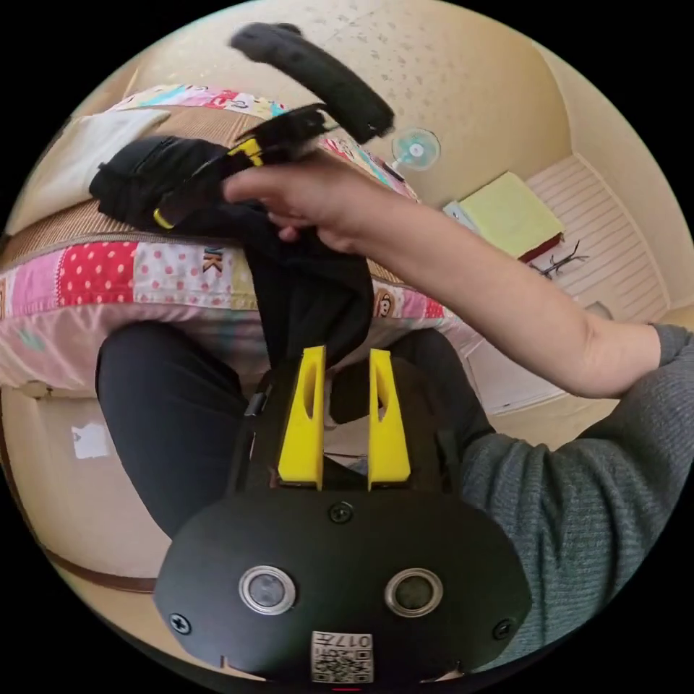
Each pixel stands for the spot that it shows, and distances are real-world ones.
Question: How far is the spot at pixel (193, 245) to the spot at pixel (493, 410)?
Answer: 114.8 inches

Question: How far is the spot at pixel (503, 204) to the spot at pixel (188, 306)?
Answer: 115.9 inches

Question: How far is the spot at pixel (250, 265) to the spot at pixel (356, 370)?
Answer: 22.8 inches

Question: Checking: how far is the spot at pixel (356, 370) from my camera right now?
Answer: 29.7 inches

Question: I'd like the distance from the camera to the spot at pixel (337, 417).
Answer: 33.9 inches

